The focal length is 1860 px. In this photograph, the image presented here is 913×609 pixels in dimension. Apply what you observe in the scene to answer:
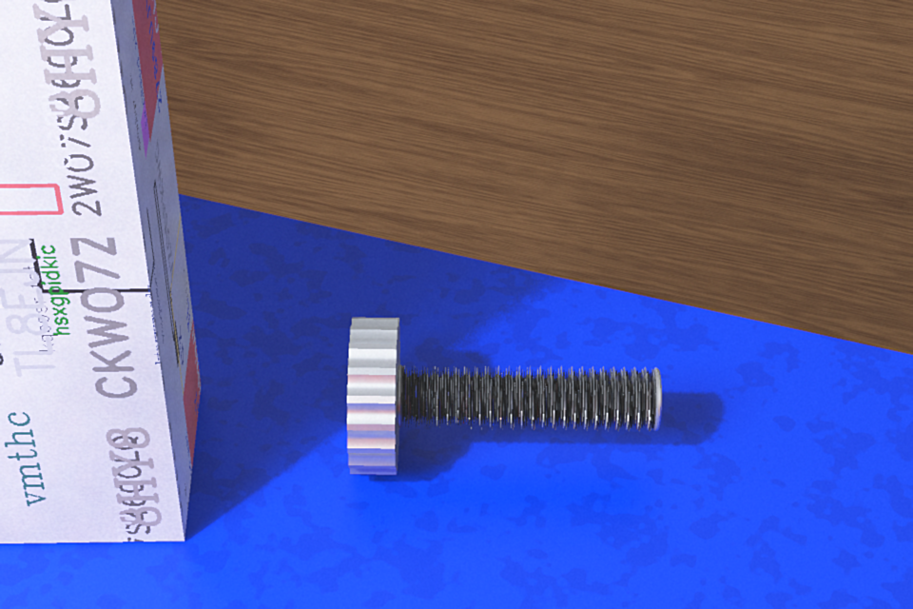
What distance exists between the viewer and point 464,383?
0.449 metres

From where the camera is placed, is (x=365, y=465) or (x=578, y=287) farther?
(x=578, y=287)

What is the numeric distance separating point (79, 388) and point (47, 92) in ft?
0.261

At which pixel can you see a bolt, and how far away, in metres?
(475, 397), 0.449 metres

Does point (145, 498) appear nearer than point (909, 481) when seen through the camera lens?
Yes

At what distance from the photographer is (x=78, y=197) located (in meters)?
0.371

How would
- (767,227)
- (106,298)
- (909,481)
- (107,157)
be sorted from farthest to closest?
(767,227)
(909,481)
(106,298)
(107,157)

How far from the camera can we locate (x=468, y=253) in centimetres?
178.9

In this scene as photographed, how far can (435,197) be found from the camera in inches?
72.93

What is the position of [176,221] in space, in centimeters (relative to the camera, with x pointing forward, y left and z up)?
(43.4, 6.6, 1.9)

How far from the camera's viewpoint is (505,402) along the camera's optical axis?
17.67 inches

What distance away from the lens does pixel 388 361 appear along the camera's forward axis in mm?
438

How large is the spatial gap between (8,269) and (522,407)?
5.08 inches

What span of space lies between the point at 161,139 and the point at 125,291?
0.130 ft

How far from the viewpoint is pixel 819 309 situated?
1.734 meters

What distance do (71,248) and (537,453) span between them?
0.458 ft

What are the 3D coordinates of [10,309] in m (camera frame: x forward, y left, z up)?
(0.391, 0.094, -0.001)

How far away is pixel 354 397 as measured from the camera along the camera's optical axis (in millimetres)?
434
